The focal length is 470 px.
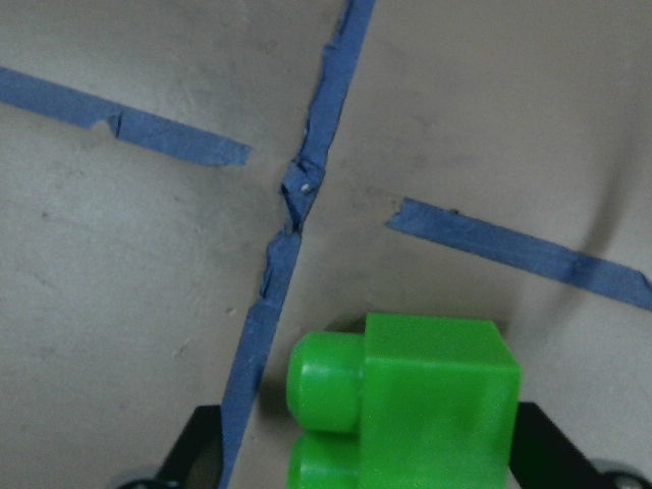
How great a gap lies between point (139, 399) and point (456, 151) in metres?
0.130

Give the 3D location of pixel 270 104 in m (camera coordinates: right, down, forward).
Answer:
(-0.016, -0.040, 0.134)

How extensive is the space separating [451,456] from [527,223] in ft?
0.219

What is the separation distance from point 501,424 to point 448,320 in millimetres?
33

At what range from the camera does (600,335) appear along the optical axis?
0.141 metres

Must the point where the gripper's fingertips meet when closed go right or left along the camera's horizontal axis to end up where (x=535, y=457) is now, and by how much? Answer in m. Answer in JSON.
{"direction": "right", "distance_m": 0.044}

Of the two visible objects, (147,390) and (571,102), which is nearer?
(571,102)

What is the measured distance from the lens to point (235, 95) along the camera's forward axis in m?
0.134

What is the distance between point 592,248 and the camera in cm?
13.6

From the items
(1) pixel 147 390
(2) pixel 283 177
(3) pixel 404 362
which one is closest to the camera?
(3) pixel 404 362

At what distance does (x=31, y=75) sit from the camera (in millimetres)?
137

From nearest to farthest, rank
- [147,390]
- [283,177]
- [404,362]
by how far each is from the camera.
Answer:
[404,362]
[283,177]
[147,390]

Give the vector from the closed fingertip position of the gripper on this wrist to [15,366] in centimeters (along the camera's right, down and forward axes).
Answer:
(-11.8, -1.6, 0.1)

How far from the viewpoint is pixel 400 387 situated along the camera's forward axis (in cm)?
11.6

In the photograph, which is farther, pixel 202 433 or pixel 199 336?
pixel 199 336

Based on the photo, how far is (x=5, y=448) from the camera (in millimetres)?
169

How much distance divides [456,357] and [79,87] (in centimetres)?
12.9

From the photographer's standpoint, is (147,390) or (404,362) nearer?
(404,362)

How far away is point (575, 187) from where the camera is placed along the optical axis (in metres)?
0.132

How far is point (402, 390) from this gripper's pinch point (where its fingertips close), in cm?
4.9

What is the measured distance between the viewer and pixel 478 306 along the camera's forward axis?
0.467 ft

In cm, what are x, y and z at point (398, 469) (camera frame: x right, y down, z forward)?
(1.8, 5.7, 12.1)

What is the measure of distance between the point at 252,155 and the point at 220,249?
3.0cm

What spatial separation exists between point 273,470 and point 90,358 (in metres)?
0.072

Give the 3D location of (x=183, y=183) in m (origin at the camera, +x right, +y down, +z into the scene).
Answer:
(-0.043, -0.018, 0.141)

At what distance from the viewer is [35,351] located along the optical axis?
159 millimetres
